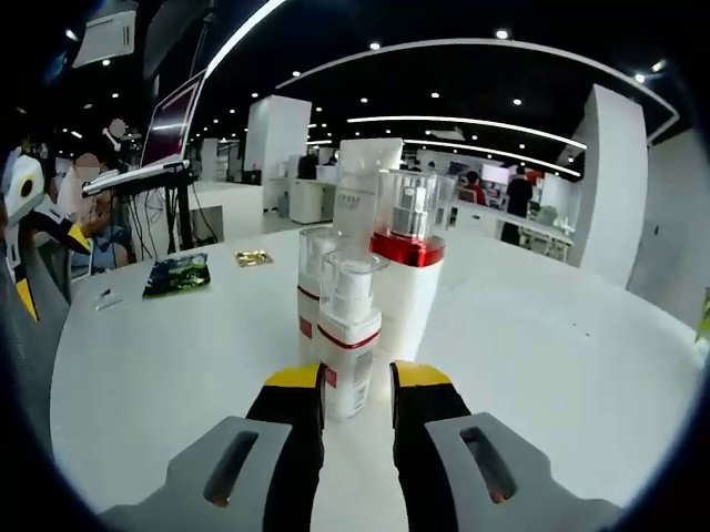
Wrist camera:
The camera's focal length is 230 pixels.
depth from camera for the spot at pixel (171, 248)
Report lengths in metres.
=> 1.242 m
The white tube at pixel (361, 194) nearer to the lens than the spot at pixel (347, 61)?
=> yes
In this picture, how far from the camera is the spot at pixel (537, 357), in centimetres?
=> 21.2 cm
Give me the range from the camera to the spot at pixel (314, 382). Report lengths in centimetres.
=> 8.6 cm
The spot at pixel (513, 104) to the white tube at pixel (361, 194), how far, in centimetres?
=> 452.7 cm
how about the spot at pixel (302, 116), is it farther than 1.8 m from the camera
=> yes
